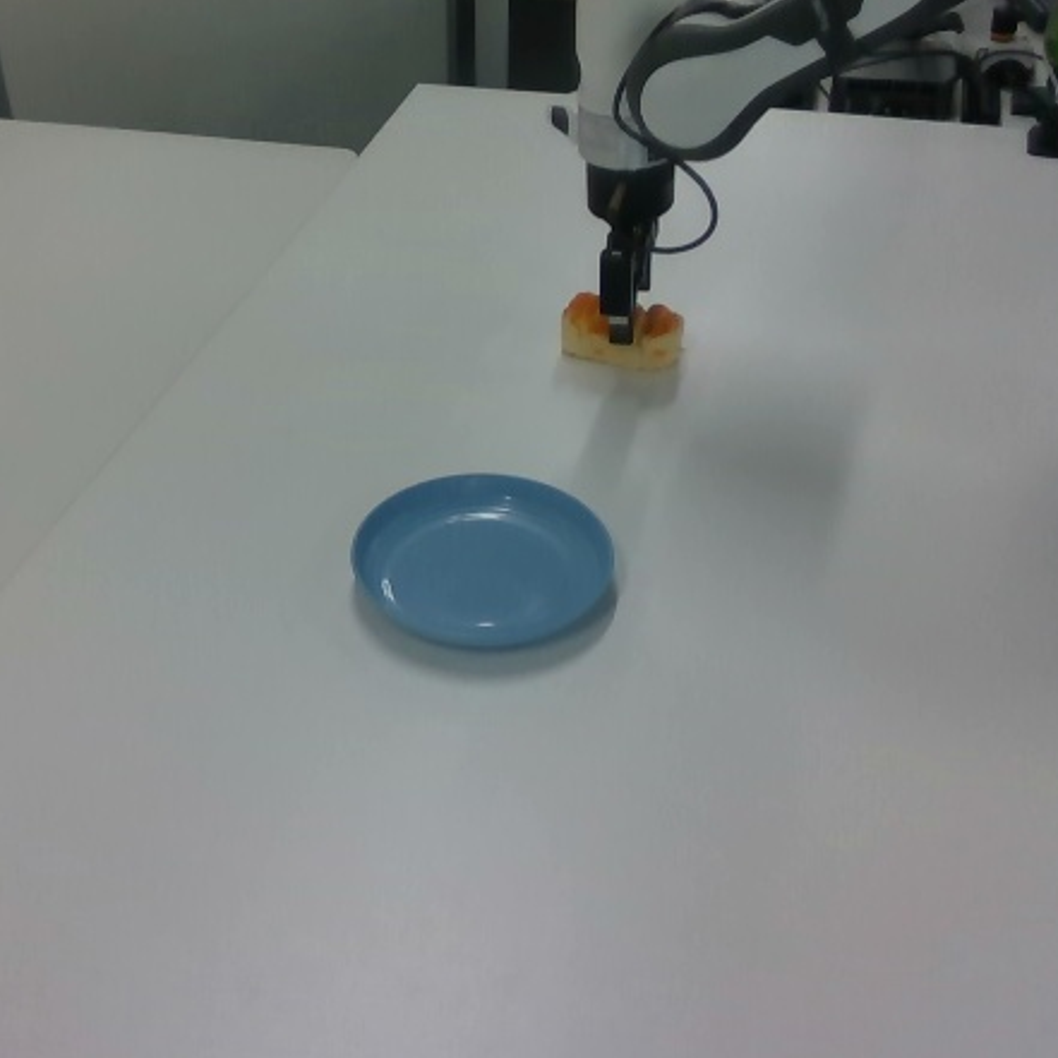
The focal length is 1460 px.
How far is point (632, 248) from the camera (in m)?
1.260
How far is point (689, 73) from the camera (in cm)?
104.5
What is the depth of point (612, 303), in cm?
127.0
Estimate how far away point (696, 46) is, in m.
1.042
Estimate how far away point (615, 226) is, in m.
1.257
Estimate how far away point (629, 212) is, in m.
1.244
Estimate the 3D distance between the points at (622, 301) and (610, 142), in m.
0.144
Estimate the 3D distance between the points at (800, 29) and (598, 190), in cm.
27.0
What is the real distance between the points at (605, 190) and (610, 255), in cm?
5.5
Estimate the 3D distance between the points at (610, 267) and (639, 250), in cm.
4.8
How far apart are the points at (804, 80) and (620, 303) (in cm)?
28.8
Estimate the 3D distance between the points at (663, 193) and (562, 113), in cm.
11.2
